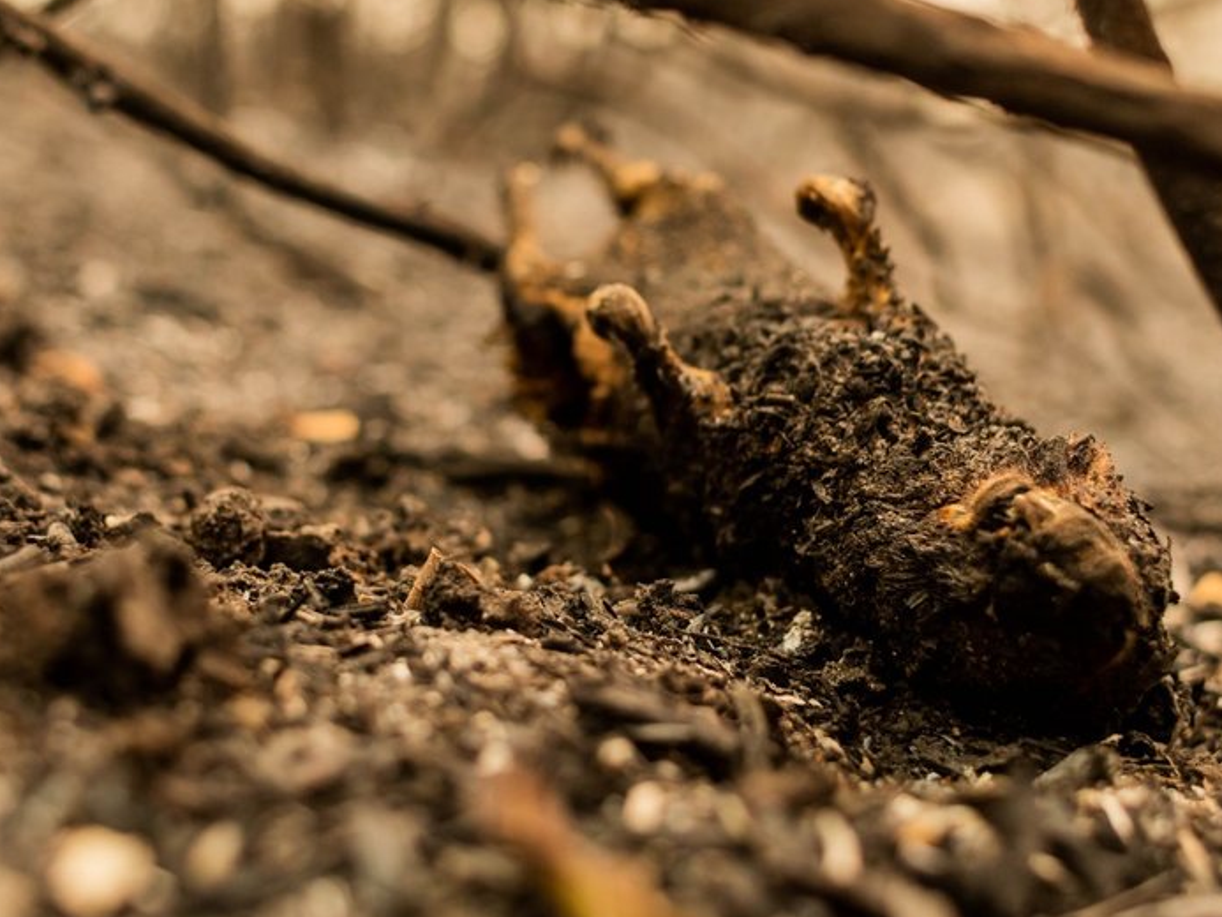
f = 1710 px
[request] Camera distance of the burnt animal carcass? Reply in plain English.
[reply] The camera is 24.6 cm from the burnt animal carcass.
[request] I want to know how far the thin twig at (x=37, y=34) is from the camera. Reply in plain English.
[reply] Estimated at 29.3 cm.
